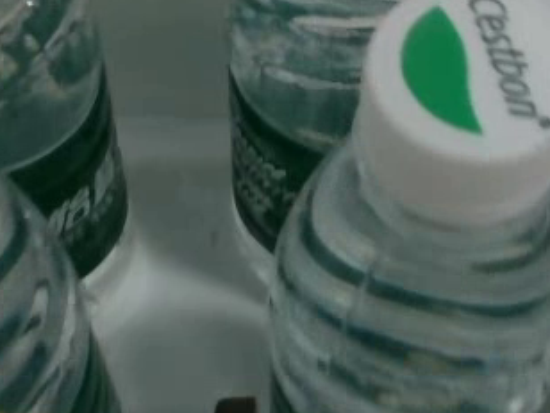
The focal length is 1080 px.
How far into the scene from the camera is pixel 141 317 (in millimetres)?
321

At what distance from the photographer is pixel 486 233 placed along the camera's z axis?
0.158 m

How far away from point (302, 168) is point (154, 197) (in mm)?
93

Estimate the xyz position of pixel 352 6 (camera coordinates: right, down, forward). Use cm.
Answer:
(1.6, -4.2, 22.9)

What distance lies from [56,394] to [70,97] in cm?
7.1

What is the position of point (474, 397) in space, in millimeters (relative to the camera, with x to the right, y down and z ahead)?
(34, 33, 183)

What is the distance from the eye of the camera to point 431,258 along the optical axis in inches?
6.46

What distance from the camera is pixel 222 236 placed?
335mm

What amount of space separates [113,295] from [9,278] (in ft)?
0.456

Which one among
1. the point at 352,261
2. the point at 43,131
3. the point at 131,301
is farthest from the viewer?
the point at 131,301

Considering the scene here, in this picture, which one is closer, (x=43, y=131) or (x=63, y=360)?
(x=63, y=360)

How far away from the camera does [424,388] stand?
181 millimetres

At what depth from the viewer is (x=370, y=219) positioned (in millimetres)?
164

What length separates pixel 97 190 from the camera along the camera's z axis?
276 mm

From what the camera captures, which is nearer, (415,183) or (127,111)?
(415,183)

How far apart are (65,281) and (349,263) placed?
0.062 m

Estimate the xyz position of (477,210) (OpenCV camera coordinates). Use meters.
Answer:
(0.029, 0.000, 0.152)

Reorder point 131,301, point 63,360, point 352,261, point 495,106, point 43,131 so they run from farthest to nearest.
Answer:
point 131,301 > point 43,131 > point 63,360 > point 352,261 > point 495,106

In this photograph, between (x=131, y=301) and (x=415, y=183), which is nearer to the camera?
(x=415, y=183)

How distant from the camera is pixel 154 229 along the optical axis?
337 mm

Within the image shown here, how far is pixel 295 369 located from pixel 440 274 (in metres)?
0.041

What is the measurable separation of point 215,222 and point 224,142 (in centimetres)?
3.1

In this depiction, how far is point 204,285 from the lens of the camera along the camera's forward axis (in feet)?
1.070
